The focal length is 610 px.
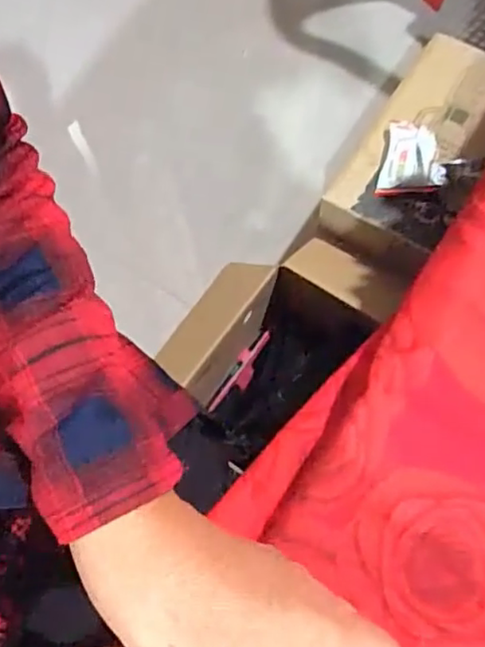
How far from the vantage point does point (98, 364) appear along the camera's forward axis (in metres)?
0.247

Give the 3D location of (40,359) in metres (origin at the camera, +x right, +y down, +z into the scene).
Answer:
(-0.079, 0.014, 0.238)

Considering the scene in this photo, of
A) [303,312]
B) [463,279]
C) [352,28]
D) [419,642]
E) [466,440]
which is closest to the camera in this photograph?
[419,642]

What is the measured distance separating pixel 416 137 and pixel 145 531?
27.52 inches

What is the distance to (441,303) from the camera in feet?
1.262

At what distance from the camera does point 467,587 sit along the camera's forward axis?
32.2 cm

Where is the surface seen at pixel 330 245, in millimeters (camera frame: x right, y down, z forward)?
(116, -103, 817)

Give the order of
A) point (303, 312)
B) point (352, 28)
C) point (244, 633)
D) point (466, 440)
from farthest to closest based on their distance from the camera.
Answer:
point (352, 28) → point (303, 312) → point (466, 440) → point (244, 633)

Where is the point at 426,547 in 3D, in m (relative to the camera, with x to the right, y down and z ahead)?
(0.096, 0.117, 0.328)

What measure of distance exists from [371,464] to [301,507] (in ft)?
0.150

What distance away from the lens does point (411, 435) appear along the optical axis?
35.3 centimetres

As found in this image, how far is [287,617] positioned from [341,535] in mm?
118

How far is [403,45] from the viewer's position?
1.220 meters

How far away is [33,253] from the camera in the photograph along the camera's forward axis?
0.255 m

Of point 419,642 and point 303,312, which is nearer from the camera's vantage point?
point 419,642

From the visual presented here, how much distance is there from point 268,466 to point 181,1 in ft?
4.315

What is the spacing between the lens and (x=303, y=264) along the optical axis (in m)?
0.787

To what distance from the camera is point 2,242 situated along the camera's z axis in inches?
9.95

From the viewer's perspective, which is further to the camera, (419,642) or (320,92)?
(320,92)

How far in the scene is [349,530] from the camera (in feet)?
1.093

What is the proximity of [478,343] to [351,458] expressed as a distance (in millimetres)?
104

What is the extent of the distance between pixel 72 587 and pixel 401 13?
1219mm

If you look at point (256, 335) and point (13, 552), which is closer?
point (13, 552)
